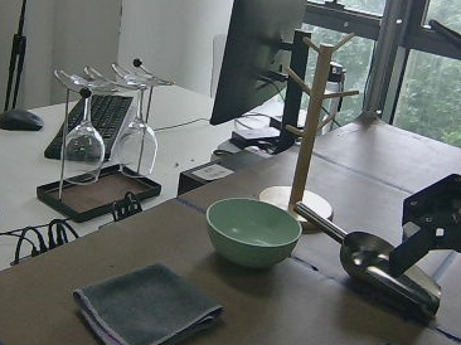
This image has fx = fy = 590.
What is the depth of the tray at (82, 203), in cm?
117.4
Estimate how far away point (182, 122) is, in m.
1.53
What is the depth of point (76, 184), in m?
1.14
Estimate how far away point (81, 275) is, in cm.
72.2
